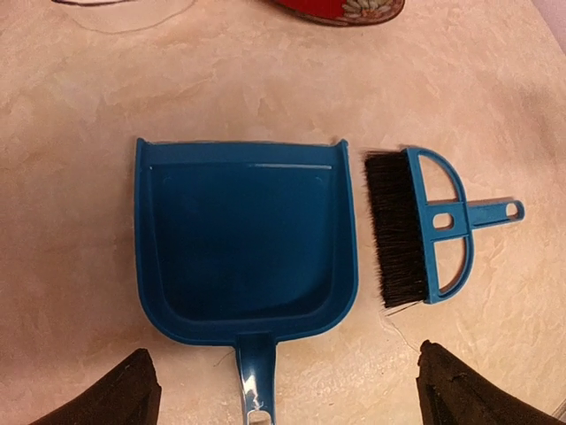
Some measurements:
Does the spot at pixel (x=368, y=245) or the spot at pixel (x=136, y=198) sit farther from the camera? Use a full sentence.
Of the pair the spot at pixel (x=368, y=245) and the spot at pixel (x=136, y=198), the one farther out is the spot at pixel (x=368, y=245).
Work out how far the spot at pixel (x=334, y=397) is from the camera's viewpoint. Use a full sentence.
Relative to the camera, the spot at pixel (x=334, y=397) sits at a depth of 6.7 inches.
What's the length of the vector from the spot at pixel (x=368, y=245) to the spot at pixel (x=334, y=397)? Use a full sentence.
In the real scene, the spot at pixel (x=368, y=245) and the spot at pixel (x=334, y=397) are separated by 3.9 inches, point to point.
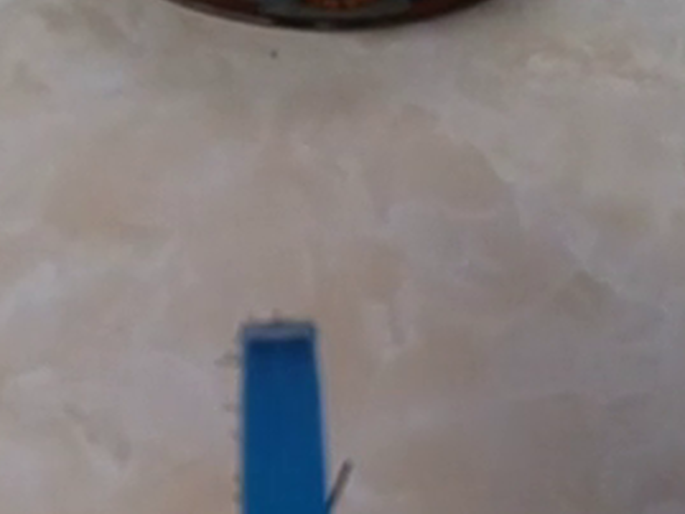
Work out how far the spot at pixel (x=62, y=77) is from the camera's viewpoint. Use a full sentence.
Relative to the camera, the spot at pixel (x=62, y=77) sits at a depth of 12.0 inches.
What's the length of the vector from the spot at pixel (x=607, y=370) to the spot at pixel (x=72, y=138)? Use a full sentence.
In the real scene, the spot at pixel (x=607, y=370) and the spot at pixel (x=72, y=138) are separated by 5.2 inches, point to point.
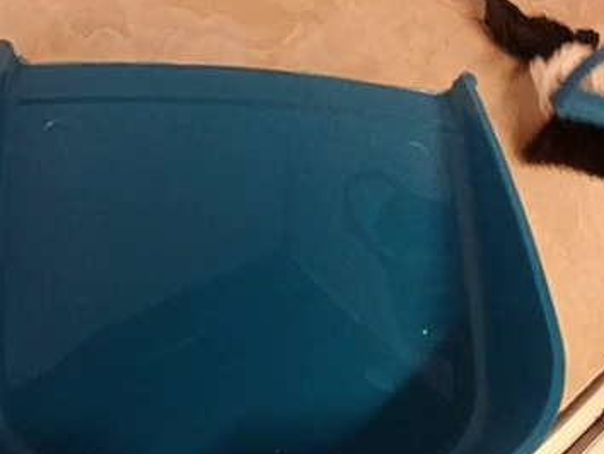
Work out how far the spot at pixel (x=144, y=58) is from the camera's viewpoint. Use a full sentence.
Relative to the camera, the spot at pixel (x=144, y=58) sits at a depth of 8.7 inches.
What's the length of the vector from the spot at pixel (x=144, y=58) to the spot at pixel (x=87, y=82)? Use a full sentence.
In the real scene, the spot at pixel (x=144, y=58) and the spot at pixel (x=87, y=82) are separated by 3.4 inches, point to point.
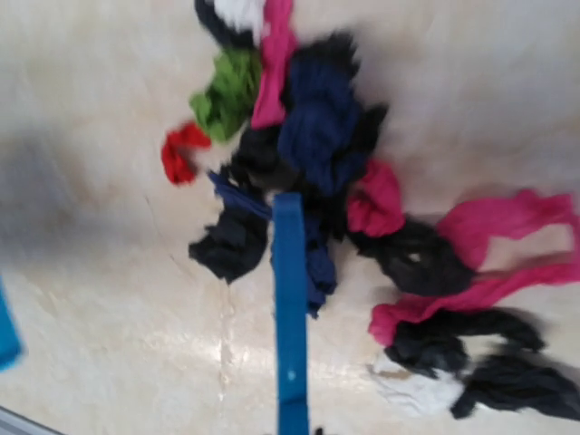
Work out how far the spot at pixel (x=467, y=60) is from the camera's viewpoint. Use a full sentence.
Relative to the camera, the spot at pixel (x=467, y=60) sits at a depth of 9.2 inches.
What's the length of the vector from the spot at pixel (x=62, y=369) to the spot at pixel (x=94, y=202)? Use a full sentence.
In the real scene, the spot at pixel (x=62, y=369) and the spot at pixel (x=94, y=202) are separated by 5.5 inches, point to point.
